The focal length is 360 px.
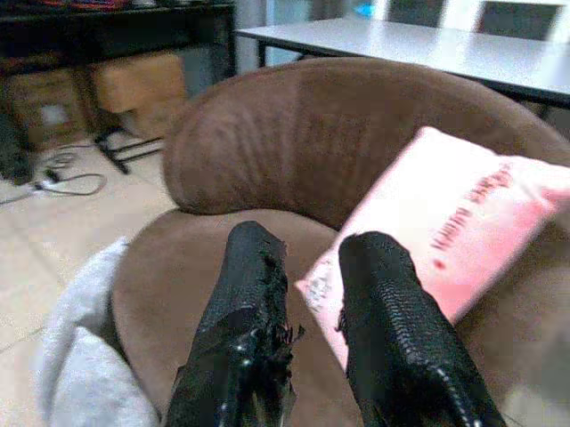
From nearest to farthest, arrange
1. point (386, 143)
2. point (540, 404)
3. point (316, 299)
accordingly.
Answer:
point (316, 299), point (386, 143), point (540, 404)

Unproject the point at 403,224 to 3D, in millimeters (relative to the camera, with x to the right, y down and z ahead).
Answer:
(158, 18, 489)

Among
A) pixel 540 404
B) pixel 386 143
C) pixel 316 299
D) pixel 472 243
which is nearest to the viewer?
pixel 472 243

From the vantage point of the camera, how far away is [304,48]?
1.016 metres

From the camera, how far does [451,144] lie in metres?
0.532

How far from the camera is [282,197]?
0.911 m

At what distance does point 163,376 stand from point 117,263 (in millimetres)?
347

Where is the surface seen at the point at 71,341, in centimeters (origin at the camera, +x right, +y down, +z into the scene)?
(-41.8, 25.4, 70.5)

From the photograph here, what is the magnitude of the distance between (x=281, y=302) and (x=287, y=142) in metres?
0.802

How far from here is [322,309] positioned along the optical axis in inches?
22.41

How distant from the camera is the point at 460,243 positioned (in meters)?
0.427

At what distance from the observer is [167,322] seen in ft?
2.030

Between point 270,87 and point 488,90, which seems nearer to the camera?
point 488,90

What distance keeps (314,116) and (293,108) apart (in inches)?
2.22

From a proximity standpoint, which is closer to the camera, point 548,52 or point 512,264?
point 512,264

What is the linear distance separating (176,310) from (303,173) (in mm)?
416

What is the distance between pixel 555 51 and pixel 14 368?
1.713m

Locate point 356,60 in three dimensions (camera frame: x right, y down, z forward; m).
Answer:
(0.164, -0.348, 0.835)

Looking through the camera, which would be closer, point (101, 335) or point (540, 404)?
point (101, 335)

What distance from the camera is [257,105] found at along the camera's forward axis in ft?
2.785

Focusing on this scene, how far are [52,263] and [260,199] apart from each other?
0.867 metres

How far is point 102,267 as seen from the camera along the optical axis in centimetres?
79.3

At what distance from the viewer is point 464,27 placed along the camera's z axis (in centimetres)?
130.2
